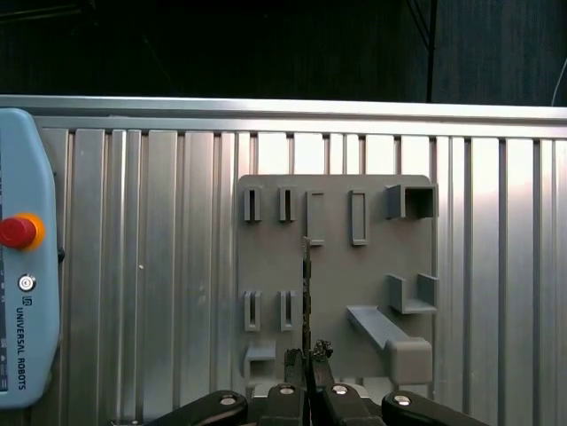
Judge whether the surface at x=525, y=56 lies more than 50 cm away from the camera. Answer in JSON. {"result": true}
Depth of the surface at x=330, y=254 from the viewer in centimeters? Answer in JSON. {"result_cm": 37.5}
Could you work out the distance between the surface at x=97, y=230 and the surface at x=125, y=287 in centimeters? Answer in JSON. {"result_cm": 6.8}
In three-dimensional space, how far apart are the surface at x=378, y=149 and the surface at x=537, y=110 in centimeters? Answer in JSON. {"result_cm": 18.6}
